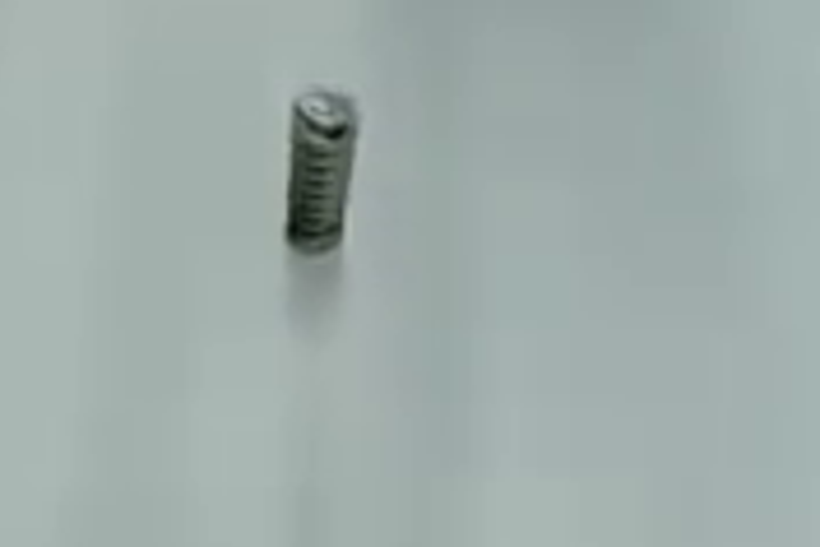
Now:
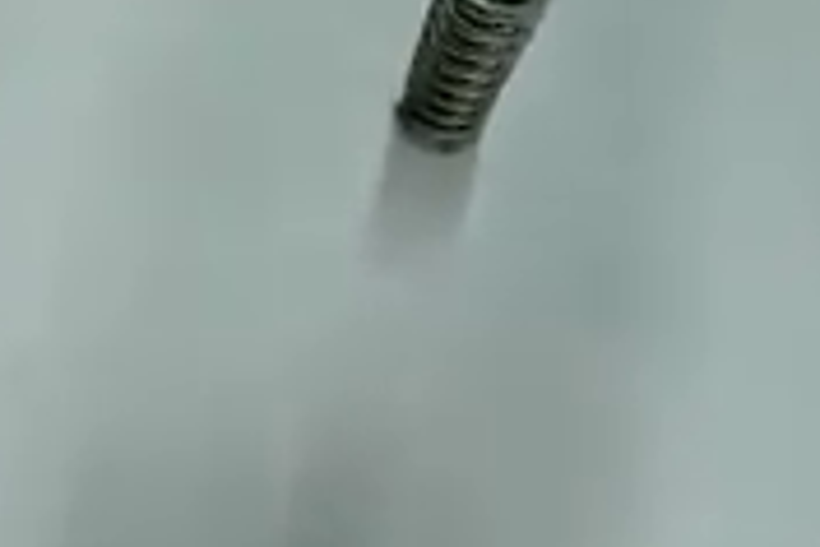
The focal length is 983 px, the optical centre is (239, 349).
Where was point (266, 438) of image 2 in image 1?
[253, 455]
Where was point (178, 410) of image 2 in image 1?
[192, 451]
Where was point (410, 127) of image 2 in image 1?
[294, 241]
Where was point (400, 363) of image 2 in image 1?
[328, 389]
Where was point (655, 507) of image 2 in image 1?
[524, 440]
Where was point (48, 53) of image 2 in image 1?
[53, 247]
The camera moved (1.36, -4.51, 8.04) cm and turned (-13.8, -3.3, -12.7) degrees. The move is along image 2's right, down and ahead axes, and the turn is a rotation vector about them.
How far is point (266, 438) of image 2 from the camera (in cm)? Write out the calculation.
In image 1: (253, 455)
Lens distortion: small
Corrected for the turn = (253, 455) rotated by (13.8, 3.3, 12.7) degrees = (312, 226)
Parallax in y = 226 - 438 = -212 px
Pixels from centre = 226 - 349 = -123 px
Depth = (focal length × move down - pixels from centre × move ahead) / parallax = (983 × (-4.51) - (-123) × 8.04) / (-212) = (-4433.33 - (-988.92)) / (-212) = -3444.41 / (-212) = 16.2 cm
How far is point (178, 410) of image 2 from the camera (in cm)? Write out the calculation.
In image 1: (192, 451)
Lens distortion: small
Corrected for the turn = (192, 451) rotated by (13.8, 3.3, 12.7) degrees = (253, 208)
Parallax in y = 208 - 410 = -202 px
Pixels from centre = 208 - 349 = -141 px
Depth = (focal length × move down - pixels from centre × move ahead) / parallax = (983 × (-4.51) - (-141) × 8.04) / (-202) = (-4433.33 - (-1133.64)) / (-202) = -3299.69 / (-202) = 16.3 cm
